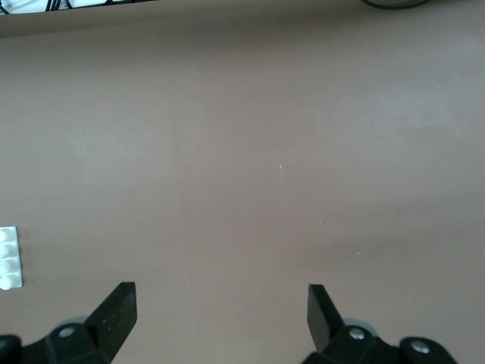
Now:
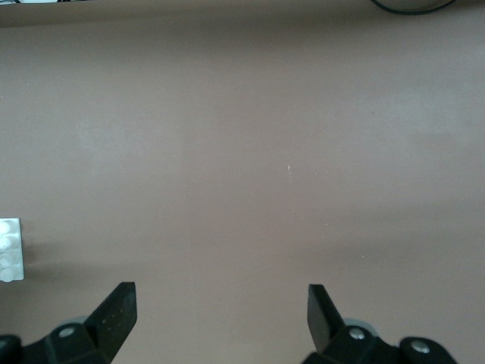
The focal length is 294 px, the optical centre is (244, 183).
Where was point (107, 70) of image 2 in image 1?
[97, 76]
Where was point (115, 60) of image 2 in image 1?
[104, 66]
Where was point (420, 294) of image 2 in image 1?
[417, 289]
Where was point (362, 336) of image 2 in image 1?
on the gripper
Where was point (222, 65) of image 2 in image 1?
[210, 67]
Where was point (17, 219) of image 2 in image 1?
[13, 227]
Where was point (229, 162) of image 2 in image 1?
[221, 163]
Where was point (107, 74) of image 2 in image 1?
[97, 81]
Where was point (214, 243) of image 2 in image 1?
[209, 245]
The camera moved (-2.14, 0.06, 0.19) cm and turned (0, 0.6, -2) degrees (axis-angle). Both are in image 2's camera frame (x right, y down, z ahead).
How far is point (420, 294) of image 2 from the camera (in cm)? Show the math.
Match in image 1: (417, 289)
Lens distortion: small
Corrected for the turn = (417, 289) rotated by (0, -0.6, 2) degrees = (409, 294)
Parallax in x = 409 - 420 = -11 px
Pixels from centre = 409 - 244 = 165 px
Depth = (focal length × move right - pixels from centre × move ahead) / parallax = (294 × (-2.14) - 165 × 0.19) / (-11) = (-629.16 - 31.35) / (-11) = -660.51 / (-11) = 60.0 cm
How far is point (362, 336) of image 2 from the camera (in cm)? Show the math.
Match in image 1: it moves with the camera, so can't triangulate
Estimated depth ≈ 10.1 cm
